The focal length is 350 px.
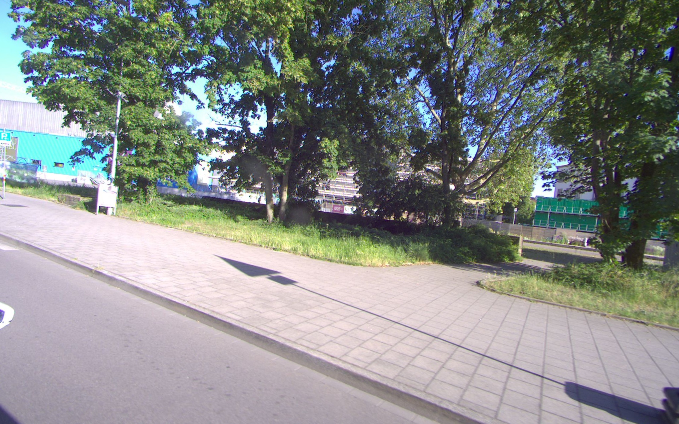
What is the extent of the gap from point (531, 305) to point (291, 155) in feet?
38.5

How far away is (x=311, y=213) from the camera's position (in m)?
19.5

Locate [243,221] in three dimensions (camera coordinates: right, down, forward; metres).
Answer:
(-5.17, -0.01, 18.39)

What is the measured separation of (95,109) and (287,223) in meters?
9.34

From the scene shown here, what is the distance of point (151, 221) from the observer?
45.6 feet

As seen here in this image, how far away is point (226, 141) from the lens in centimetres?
2197

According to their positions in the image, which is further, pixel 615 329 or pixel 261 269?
pixel 261 269

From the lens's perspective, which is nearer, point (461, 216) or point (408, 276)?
point (408, 276)

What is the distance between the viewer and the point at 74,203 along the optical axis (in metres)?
17.0

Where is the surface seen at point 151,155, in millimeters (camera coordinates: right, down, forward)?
(-8225, -2749, 15105)

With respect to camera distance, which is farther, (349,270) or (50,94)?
(50,94)

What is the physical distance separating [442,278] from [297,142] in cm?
1144

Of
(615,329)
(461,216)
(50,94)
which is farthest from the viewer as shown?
(50,94)

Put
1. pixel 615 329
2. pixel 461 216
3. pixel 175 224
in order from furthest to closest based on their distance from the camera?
pixel 461 216 > pixel 175 224 > pixel 615 329

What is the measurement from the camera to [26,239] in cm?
793

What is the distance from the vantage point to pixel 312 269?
817cm

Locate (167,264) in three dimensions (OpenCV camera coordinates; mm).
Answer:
(-3474, 826, 6998)

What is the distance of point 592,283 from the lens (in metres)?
9.18

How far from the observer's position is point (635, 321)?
6466 millimetres

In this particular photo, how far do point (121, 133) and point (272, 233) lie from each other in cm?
1011

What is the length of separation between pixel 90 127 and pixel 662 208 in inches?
856

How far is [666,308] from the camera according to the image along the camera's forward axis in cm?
767

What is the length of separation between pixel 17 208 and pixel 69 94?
193 inches
